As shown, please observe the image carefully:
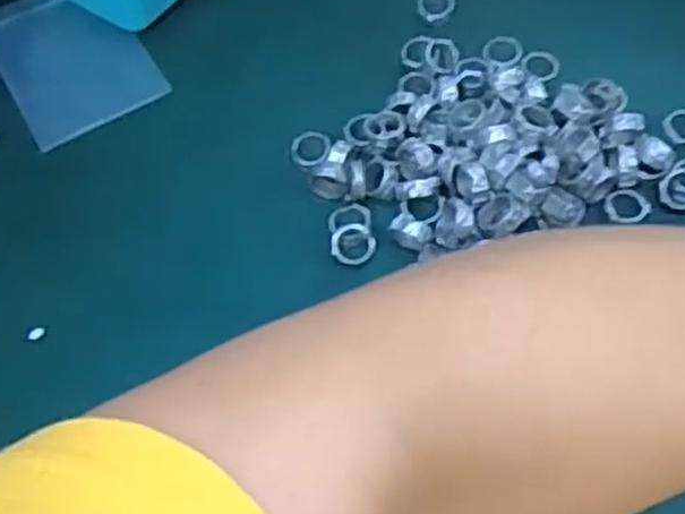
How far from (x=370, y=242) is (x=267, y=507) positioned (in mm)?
267

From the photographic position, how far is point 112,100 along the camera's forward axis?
47.8 cm

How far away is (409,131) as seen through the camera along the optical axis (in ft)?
1.42

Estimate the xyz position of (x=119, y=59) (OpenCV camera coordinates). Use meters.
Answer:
(-0.130, -0.117, 0.494)

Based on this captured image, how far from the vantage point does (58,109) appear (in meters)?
0.48

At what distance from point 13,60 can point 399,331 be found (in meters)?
0.41

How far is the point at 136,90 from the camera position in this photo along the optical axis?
1.578ft

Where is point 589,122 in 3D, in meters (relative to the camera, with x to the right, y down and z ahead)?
(0.129, -0.070, 0.410)

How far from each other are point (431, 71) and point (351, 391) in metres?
0.32

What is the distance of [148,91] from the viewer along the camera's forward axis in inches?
18.88

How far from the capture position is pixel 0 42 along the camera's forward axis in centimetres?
50.6

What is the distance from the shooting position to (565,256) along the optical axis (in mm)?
187

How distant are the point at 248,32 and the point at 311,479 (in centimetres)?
39.4

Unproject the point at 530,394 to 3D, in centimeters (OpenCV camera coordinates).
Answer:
(4.1, 3.0, 17.2)

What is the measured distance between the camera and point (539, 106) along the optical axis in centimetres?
41.7

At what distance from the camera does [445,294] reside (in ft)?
0.59

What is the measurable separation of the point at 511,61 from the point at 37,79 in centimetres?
27.5
